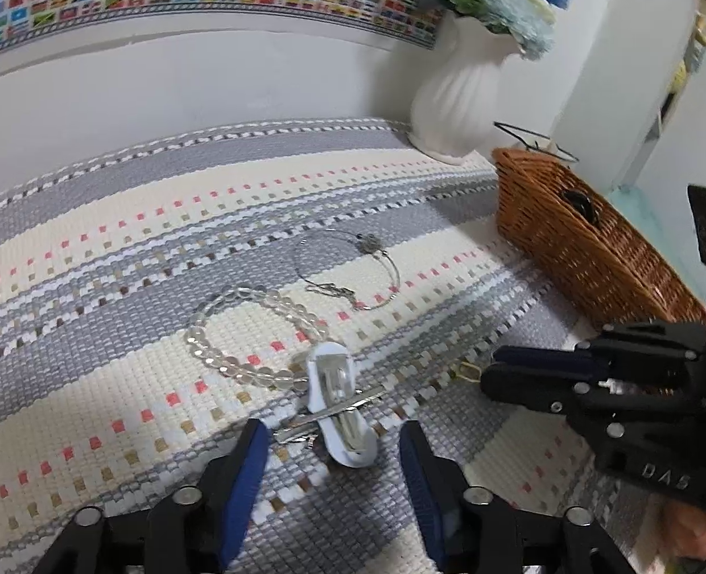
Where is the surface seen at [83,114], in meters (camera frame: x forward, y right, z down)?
(0.190, -0.206, -0.147)

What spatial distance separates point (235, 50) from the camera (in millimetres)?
246

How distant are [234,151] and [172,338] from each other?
0.585 feet

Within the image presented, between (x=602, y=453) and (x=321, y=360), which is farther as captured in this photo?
(x=321, y=360)

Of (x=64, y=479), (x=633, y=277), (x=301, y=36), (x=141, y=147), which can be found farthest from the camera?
(x=301, y=36)

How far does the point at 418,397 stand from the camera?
15.2 cm

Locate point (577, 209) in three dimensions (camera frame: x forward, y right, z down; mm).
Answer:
(310, 235, -89)

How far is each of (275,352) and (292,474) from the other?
0.055m

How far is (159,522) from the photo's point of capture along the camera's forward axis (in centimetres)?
5.7

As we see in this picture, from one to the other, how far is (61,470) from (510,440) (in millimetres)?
199

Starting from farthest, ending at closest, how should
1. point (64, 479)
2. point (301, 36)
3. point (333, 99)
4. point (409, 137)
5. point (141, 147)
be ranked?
point (409, 137) > point (333, 99) > point (301, 36) > point (141, 147) > point (64, 479)

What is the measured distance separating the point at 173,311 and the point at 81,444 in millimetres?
76

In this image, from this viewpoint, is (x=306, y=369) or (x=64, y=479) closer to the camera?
(x=64, y=479)

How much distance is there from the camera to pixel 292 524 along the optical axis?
0.100 m

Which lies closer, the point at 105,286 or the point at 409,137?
the point at 105,286

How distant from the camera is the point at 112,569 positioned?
0.145 feet

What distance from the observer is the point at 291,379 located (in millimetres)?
141

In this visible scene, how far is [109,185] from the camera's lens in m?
0.194

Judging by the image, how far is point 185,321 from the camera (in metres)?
0.148

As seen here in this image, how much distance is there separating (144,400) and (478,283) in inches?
8.14

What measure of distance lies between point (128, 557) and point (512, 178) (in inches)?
11.44

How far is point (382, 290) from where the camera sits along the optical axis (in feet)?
0.646

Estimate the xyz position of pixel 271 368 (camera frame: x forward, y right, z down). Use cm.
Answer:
(14.3, -3.5, 3.4)
